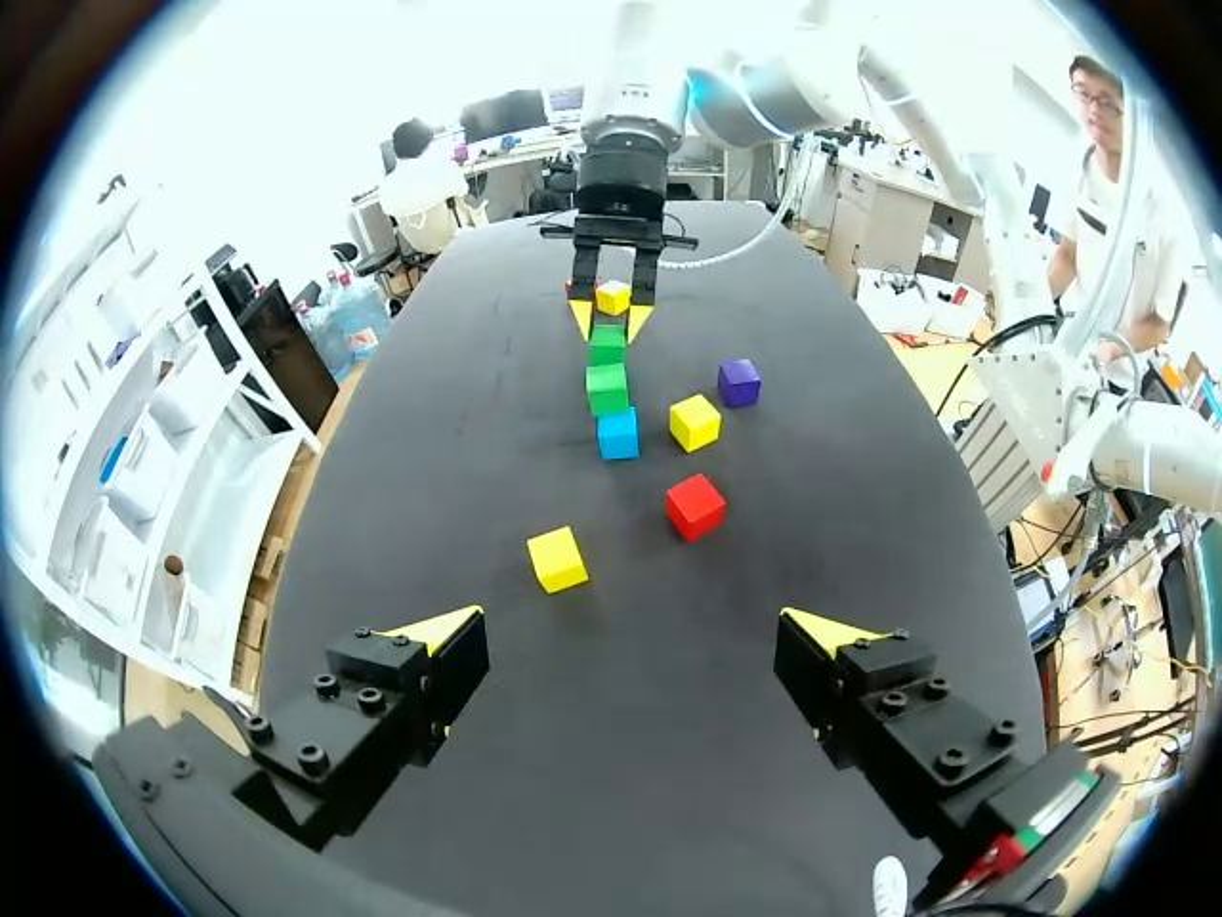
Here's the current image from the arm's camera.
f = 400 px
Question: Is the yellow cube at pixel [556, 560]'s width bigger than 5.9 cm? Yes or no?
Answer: No

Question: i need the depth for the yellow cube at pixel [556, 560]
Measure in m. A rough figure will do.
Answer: 0.25 m

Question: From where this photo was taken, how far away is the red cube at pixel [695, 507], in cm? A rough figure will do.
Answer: 27 cm

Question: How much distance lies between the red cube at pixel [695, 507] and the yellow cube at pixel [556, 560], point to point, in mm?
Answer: 99 mm

